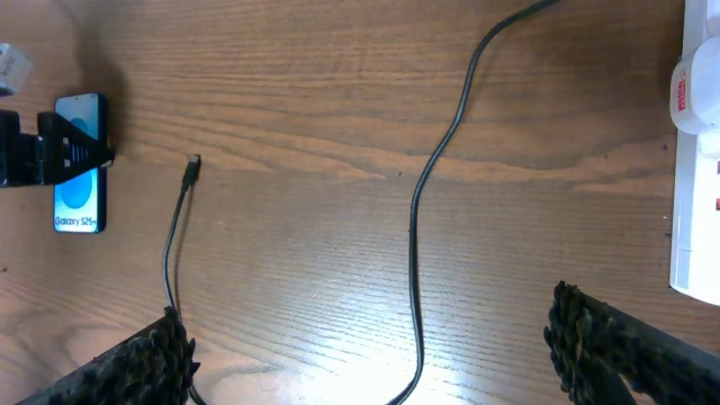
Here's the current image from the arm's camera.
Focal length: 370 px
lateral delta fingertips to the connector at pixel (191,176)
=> Left: 16.4 cm
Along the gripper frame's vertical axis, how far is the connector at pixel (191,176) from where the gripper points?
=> Down: 5.6 cm
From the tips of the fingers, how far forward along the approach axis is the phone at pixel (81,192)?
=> Roughly 29.4 cm
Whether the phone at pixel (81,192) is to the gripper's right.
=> No
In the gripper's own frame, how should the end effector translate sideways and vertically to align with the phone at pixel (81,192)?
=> Left: 30.7 cm and down: 8.7 cm
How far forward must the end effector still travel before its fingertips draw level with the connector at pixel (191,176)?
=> Roughly 26.4 cm
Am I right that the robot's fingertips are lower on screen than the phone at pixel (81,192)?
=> Yes
